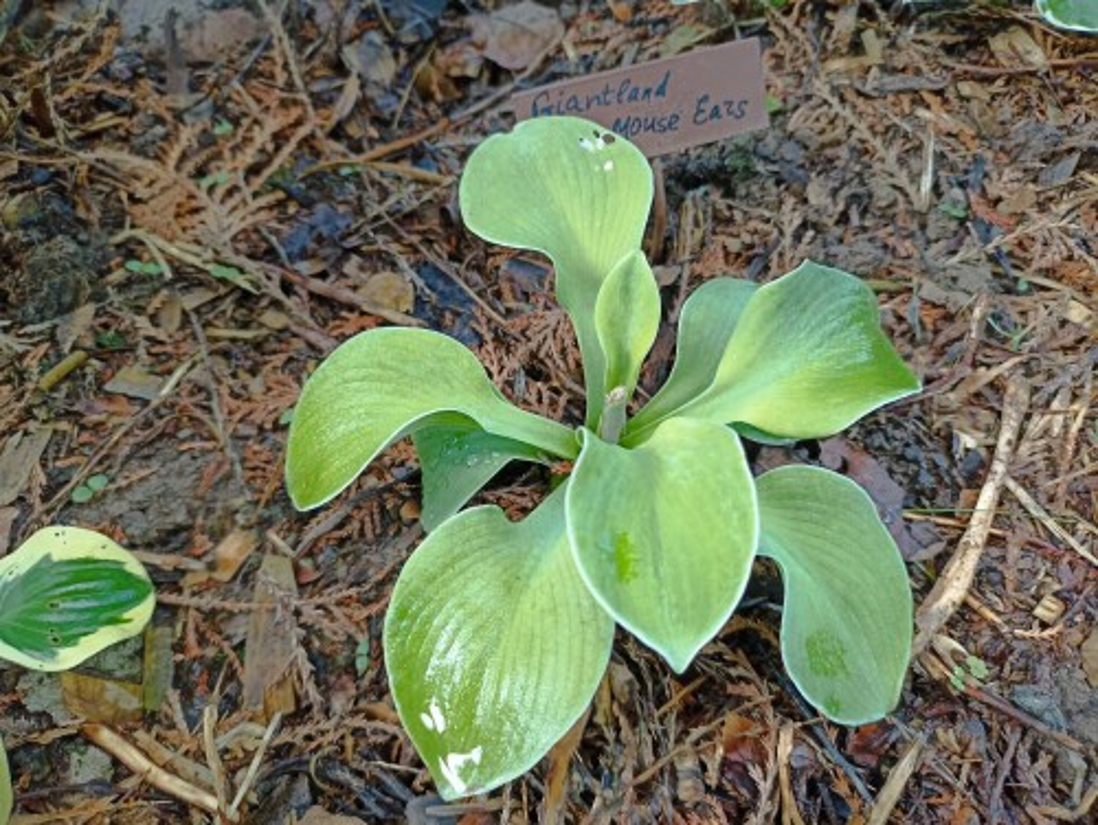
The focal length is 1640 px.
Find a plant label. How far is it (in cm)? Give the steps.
Location: (666, 97)
Endpoints: (514, 110), (765, 91)
Apparent size = sqrt((765 - 514)^2 + (110 - 91)^2) = 252 px
Actual size: about 10.7 cm
Distance from the camera = focal length * actual size / apparent size = 1640 * 10.7 / 252 = 69.6 cm
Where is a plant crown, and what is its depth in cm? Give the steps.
Location: (622, 486)
Endpoints: (418, 749), (807, 262)
Apparent size = sqrt((807 - 418)^2 + (749 - 262)^2) = 623 px
Actual size: about 20.6 cm
Distance from the camera = focal length * actual size / apparent size = 1640 * 20.6 / 623 = 54.2 cm
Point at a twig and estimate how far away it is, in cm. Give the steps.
Location: (976, 529)
Endpoints: (916, 654), (1028, 385)
Apparent size = sqrt((1028 - 916)^2 + (654 - 385)^2) = 291 px
Actual size: about 10.6 cm
Distance from the camera = focal length * actual size / apparent size = 1640 * 10.6 / 291 = 59.7 cm
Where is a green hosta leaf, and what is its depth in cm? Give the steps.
Location: (493, 646)
Endpoints: (464, 795), (550, 496)
Apparent size = sqrt((550 - 464)^2 + (795 - 496)^2) = 311 px
Actual size: about 9.9 cm
Distance from the camera = focal length * actual size / apparent size = 1640 * 9.9 / 311 = 52.2 cm
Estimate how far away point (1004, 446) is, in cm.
61.9
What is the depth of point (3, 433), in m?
0.65
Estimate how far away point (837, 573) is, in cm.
54.6
